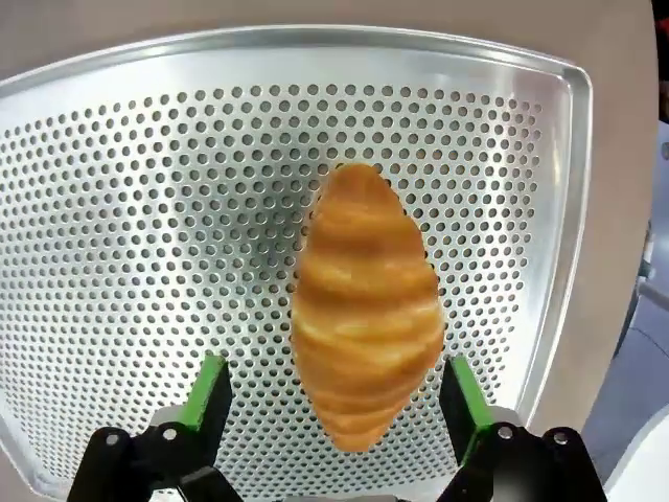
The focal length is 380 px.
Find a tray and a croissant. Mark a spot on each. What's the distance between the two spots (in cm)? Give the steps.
Tray: pixel (157, 208), depth ≈ 15.9 cm
Croissant: pixel (367, 303), depth ≈ 14.1 cm
Offset in the image plane ≈ 10.2 cm
Depth offset = 15.9 - 14.1 = 1.8 cm
Straight-line distance = √(offset in the image plane² + depth offset²) = √(10.2² + 1.8²) = 10.4 cm
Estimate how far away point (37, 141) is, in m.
0.14
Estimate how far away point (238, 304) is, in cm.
17.9
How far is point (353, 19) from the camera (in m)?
0.14
